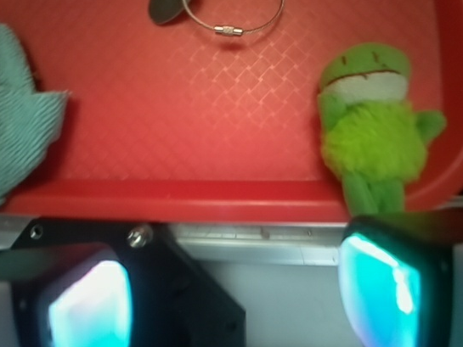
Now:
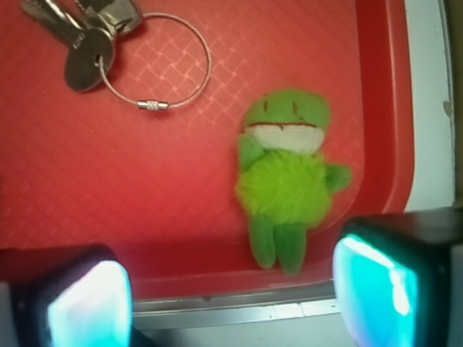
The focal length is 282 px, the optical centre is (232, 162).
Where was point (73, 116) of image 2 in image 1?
[153, 47]
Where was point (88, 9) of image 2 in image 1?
out of view
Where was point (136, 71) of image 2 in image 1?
[213, 6]
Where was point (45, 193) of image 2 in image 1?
[120, 117]
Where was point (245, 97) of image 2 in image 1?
[318, 32]
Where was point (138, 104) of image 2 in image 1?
[215, 29]
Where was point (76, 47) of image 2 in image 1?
out of view
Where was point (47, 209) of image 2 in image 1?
[120, 133]
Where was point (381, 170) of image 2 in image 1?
[461, 109]
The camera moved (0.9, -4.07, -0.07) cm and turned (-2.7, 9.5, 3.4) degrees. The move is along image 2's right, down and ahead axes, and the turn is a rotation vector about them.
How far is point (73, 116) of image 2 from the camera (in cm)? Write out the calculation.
Match in image 1: (153, 47)
Lens distortion: too large to triangulate
Depth ≈ 13.2 cm
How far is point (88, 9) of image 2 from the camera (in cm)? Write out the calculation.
Match in image 1: out of view, so can't triangulate
Depth ≈ 12.0 cm
